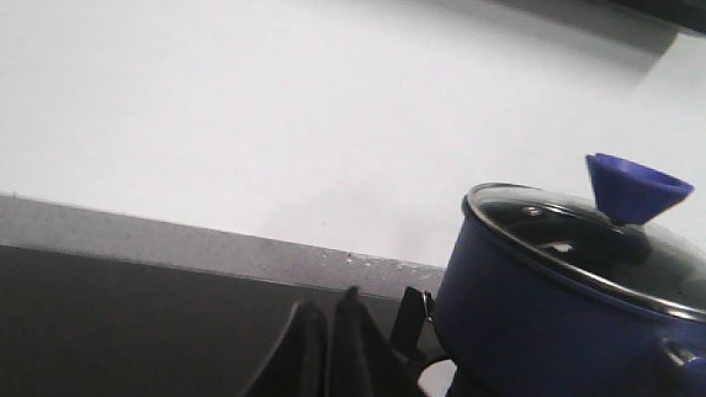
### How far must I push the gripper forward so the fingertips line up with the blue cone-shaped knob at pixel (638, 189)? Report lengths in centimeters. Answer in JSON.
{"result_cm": 20.6}

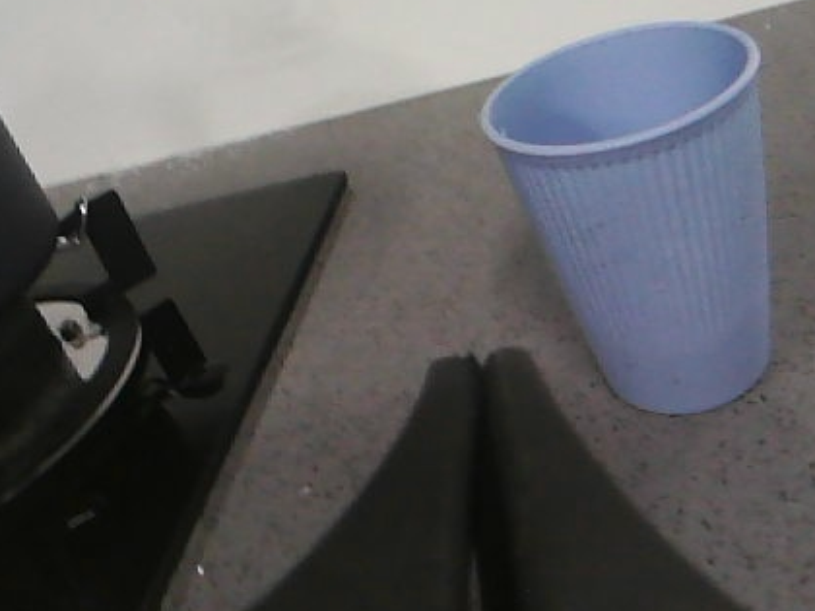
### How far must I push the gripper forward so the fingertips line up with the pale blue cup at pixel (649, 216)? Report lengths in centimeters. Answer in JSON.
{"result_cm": 13.2}

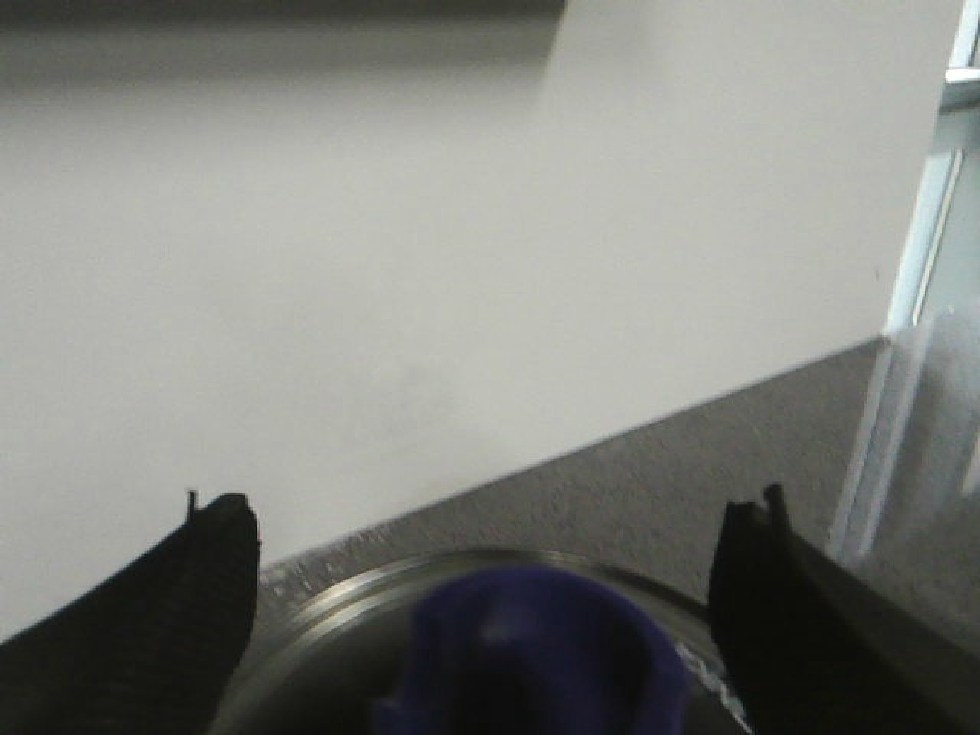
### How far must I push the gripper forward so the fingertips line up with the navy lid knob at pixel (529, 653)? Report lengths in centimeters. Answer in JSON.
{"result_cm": 3.0}

